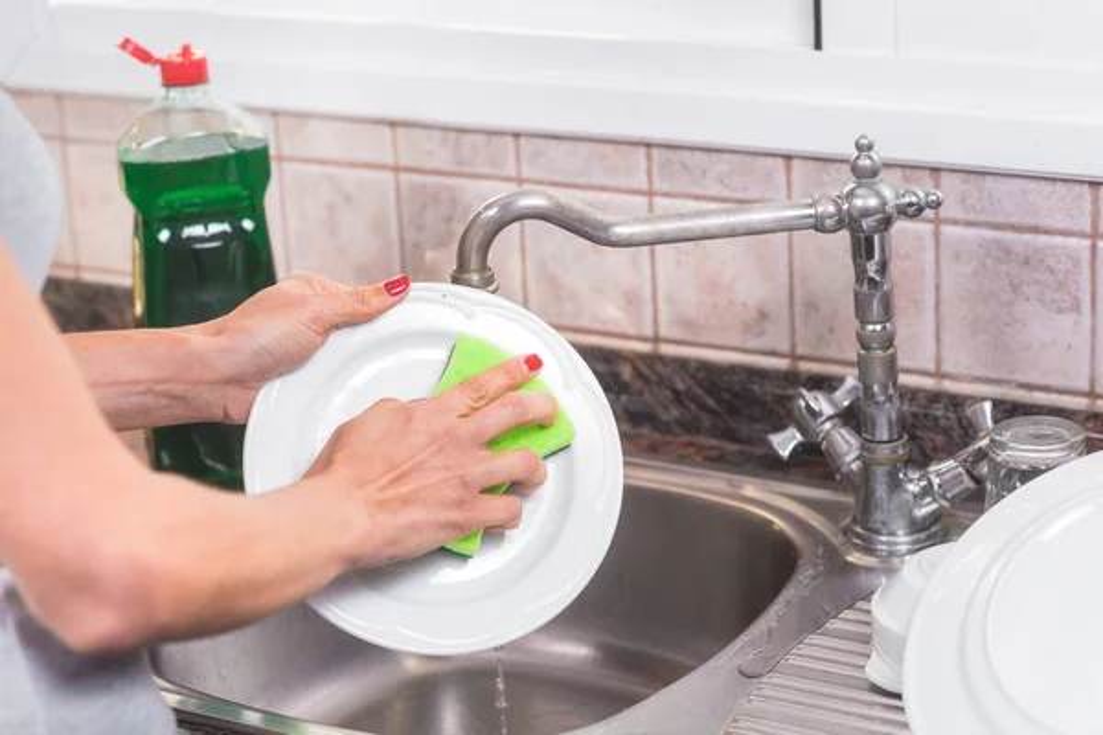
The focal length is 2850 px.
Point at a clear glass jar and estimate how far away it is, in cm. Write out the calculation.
Position in the image: (1028, 452)
Edge pixels: (984, 482), (1074, 423)
Size in pixels = √((1074 - 984)² + (482 - 423)²) = 108 px
Physical size ≈ 5.7 cm
Depth = focal length · physical size / size in pixels = 2850 · 5.7 / 108 = 150.4 cm
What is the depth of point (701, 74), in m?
1.698
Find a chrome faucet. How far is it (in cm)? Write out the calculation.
Position in the image: (813, 412)
Edge pixels: (515, 192), (978, 478)
Size in pixels = √((978 - 515)² + (478 - 192)²) = 544 px
Physical size ≈ 29.8 cm
Depth = focal length · physical size / size in pixels = 2850 · 29.8 / 544 = 156.1 cm
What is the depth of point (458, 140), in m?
1.780
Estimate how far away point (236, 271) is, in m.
1.737
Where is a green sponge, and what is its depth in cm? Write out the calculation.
Position in the image: (511, 440)
Edge pixels: (473, 555), (488, 342)
Size in pixels = √((488 - 473)² + (555 - 342)²) = 214 px
Physical size ≈ 11.3 cm
Depth = focal length · physical size / size in pixels = 2850 · 11.3 / 214 = 150.5 cm
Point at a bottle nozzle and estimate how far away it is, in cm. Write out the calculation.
Position in the image: (171, 63)
Edge pixels: (120, 46), (208, 76)
Size in pixels = √((208 - 120)² + (76 - 46)²) = 93 px
Physical size ≈ 5.6 cm
Depth = focal length · physical size / size in pixels = 2850 · 5.6 / 93 = 171.6 cm
